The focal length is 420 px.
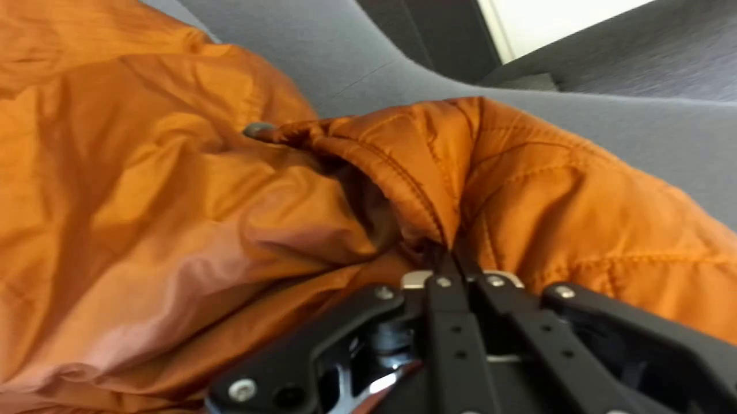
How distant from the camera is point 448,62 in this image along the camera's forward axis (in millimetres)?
1196

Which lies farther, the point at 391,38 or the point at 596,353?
the point at 391,38

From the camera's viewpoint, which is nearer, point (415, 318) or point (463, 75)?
point (415, 318)

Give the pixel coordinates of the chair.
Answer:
(323, 51)

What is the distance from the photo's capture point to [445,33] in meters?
1.20

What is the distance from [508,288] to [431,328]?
3.7 cm

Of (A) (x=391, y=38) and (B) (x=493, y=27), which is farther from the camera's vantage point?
(B) (x=493, y=27)

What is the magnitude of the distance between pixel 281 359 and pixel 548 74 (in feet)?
3.00

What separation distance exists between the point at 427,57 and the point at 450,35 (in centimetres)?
12.6

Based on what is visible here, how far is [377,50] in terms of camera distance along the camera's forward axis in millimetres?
401

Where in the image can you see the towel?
(173, 207)

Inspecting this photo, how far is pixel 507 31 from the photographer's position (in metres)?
1.28

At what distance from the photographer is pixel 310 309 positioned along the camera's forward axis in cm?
15.5

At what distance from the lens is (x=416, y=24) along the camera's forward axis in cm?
112.5

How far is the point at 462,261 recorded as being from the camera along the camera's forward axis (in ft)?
0.48

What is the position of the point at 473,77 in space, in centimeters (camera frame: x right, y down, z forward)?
(30.1, -39.2, 125.1)

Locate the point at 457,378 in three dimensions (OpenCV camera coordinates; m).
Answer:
(0.016, 0.032, 0.081)

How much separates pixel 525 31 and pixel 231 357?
4.380 feet

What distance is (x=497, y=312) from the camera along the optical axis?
0.11 metres
